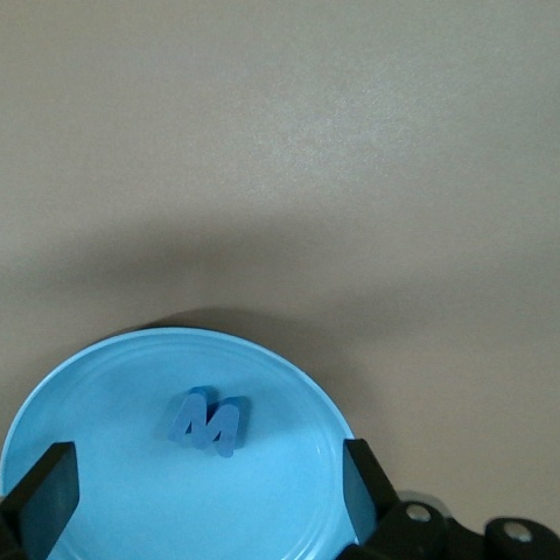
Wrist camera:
> How far does the hand need to go straight ahead to be even with the blue plate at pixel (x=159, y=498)? Round it. Write numbers in words.
Nine centimetres.
> Relative to the gripper, is the blue plate on the left? (yes/no)
Yes.
> Do the fingers need to come up or go down in the wrist cam's view to aim at the blue plate?
Down.
